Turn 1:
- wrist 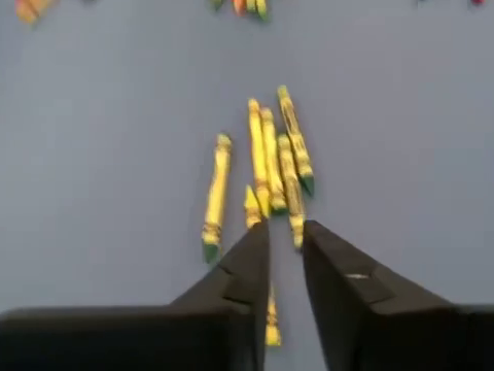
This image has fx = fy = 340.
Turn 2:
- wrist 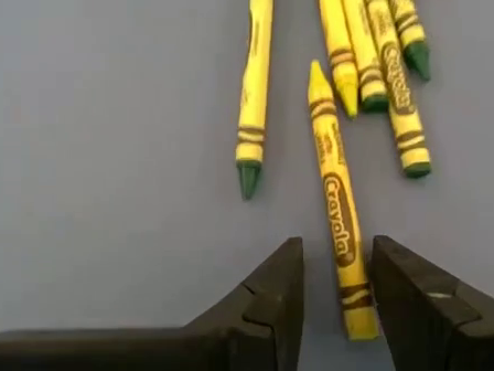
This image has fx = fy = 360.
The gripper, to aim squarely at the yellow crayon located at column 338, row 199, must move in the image up.
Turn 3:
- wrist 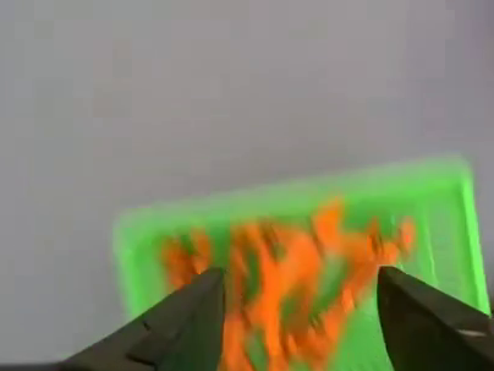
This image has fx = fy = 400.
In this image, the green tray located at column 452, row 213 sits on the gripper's right.
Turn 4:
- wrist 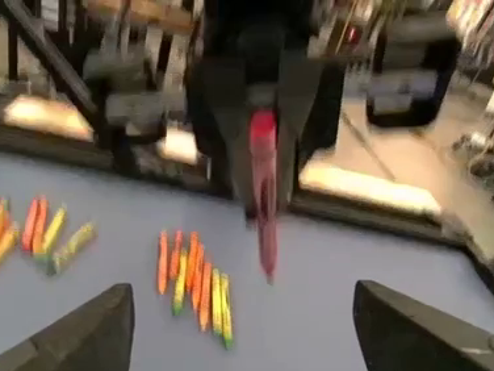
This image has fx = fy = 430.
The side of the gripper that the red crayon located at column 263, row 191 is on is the right.
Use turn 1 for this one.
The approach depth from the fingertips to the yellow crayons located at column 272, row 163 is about 0.111 m.
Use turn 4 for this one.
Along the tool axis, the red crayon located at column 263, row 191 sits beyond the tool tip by 0.065 m.
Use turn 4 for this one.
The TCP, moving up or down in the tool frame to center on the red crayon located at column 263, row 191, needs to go 0.013 m up.
